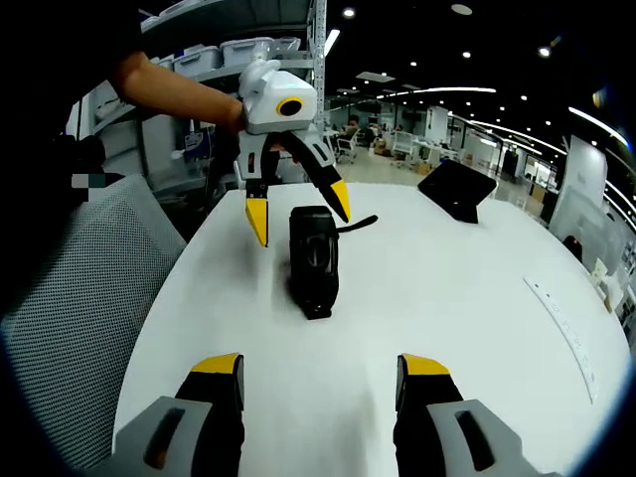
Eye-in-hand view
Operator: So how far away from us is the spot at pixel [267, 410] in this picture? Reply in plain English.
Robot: From the lens, the spot at pixel [267, 410] is about 12.4 cm away.
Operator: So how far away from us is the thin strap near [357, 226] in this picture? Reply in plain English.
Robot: From the lens, the thin strap near [357, 226] is about 35.2 cm away.
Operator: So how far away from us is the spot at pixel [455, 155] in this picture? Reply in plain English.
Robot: From the lens, the spot at pixel [455, 155] is about 377.2 cm away.
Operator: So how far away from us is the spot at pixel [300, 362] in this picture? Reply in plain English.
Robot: From the lens, the spot at pixel [300, 362] is about 16.3 cm away.
